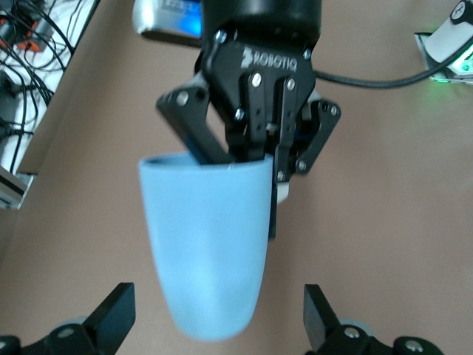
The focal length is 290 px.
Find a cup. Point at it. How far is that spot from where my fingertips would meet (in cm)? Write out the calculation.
Where the fingertips would meet: pixel (220, 289), depth ≈ 16.4 cm
Cup: pixel (208, 211), depth ≈ 15.7 cm
Ahead = object depth - fingertip depth = 15.7 - 16.4 = -0.7 cm
Right of the fingertips ≈ -0.7 cm
Down from the fingertips ≈ -4.6 cm
Distance = sqrt(ahead^2 + right^2 + down^2) = sqrt((-0.7)^2 + (-0.7)^2 + (-4.6)^2) = 4.7 cm
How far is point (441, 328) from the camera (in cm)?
46.0
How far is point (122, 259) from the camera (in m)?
0.484
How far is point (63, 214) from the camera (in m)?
0.517
